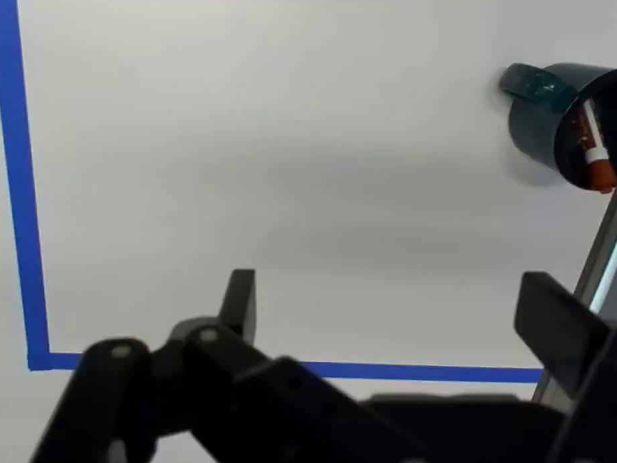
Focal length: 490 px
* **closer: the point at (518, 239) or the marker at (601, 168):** marker at (601, 168)
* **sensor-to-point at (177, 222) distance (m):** 0.50
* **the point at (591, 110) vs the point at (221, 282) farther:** point at (221, 282)
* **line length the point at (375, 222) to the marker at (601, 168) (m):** 0.21
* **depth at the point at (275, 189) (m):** 0.49
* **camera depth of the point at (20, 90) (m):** 0.43
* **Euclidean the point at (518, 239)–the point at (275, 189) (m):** 0.28
